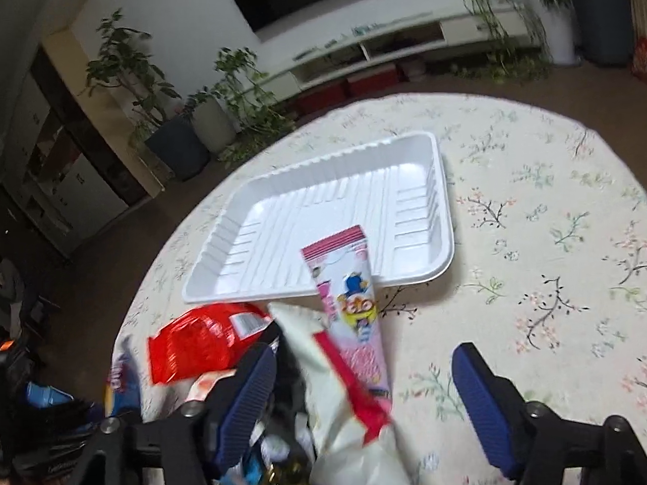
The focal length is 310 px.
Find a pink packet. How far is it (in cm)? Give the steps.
Position in the image: (356, 301)
Endpoints: (331, 236), (389, 404)
Apparent size = sqrt((389 - 331)^2 + (404 - 236)^2) = 178 px
Physical size: about 11.5 cm
Distance from the camera = focal length * physical size / apparent size = 310 * 11.5 / 178 = 20.0 cm
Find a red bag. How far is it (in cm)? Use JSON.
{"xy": [199, 347], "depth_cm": 21.5}
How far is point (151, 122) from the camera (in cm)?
194.0
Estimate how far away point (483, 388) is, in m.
0.08
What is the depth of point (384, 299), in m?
0.23
